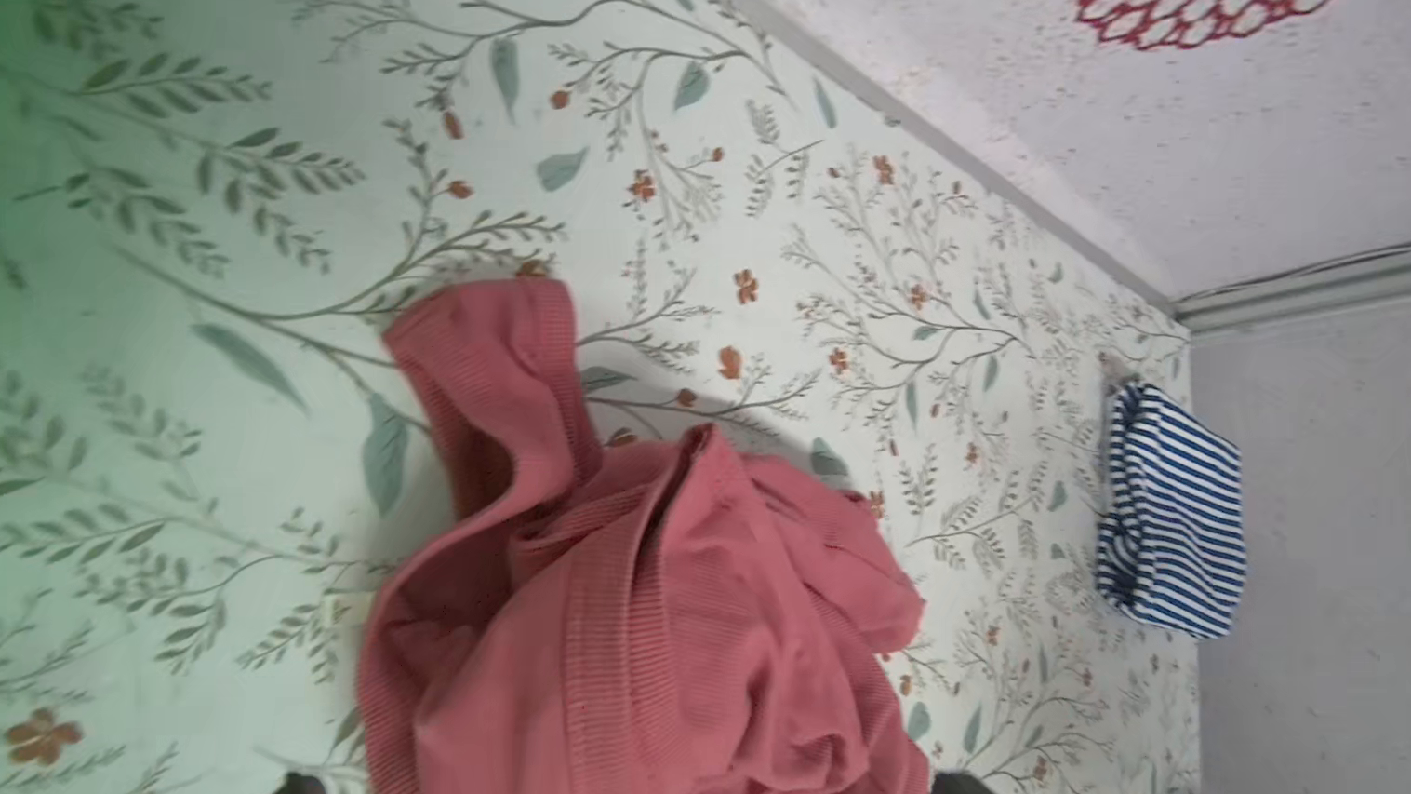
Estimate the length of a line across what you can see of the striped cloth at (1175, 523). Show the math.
Actual span ≈ 16.8 cm
Opposite edges: (1165, 626), (1186, 412)
Apparent span = √((1186 - 1165)² + (626 - 412)²) = 215 px
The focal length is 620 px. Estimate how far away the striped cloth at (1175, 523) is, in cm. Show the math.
Distance = focal length · actual span / apparent span = 620 · 16.8 / 215 = 48.4 cm
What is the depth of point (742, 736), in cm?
22.7
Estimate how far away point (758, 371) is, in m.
0.314
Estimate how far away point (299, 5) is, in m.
0.214
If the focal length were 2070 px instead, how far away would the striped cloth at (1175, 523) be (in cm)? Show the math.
Distance = focal length · actual span / apparent span = 2070 · 16.8 / 215 = 161.7 cm
